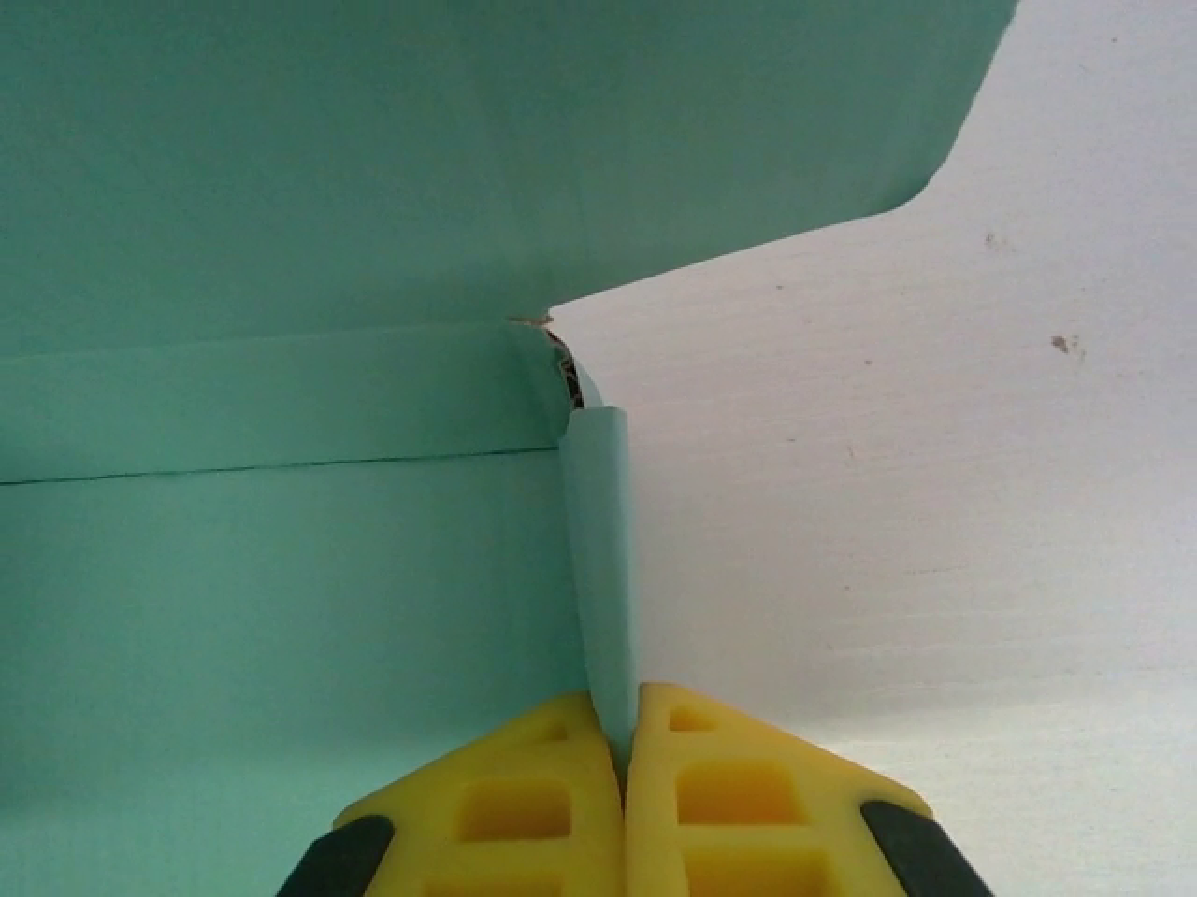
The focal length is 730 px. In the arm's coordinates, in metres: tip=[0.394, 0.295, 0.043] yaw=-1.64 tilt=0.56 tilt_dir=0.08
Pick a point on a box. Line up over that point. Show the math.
Box: at (313, 475)
Where the gripper would land: (623, 682)
Offset right in the image ≈ -0.052 m
Offset up in the image ≈ 0.035 m
Image right, in the arm's axes = (cos(yaw), sin(yaw)) = (cos(-1.64), sin(-1.64)) = (-0.069, -0.998)
Image up, in the arm's axes = (-sin(yaw), cos(yaw)) = (0.998, -0.069)
Move = offset right × image right + offset up × image up = -0.052 × (-0.069, -0.998) + 0.035 × (0.998, -0.069) = (0.039, 0.049) m
New position = tip + move = (0.394, 0.295) + (0.039, 0.049) = (0.433, 0.344) m
Distance to move = √(0.039² + 0.049²) = 0.063 m
Lined up to begin with (within 0.02 m)? 0.063 ≥ 0.02, so no
